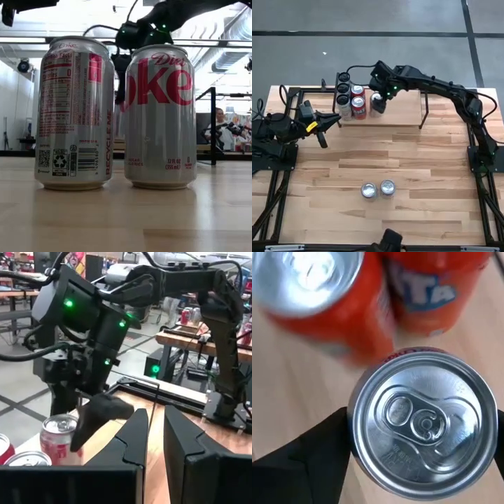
How far apart are the jaw tips and the silver can near <423, 416> in centimeters? Tell me briefly.
2.2 centimeters, roughly.
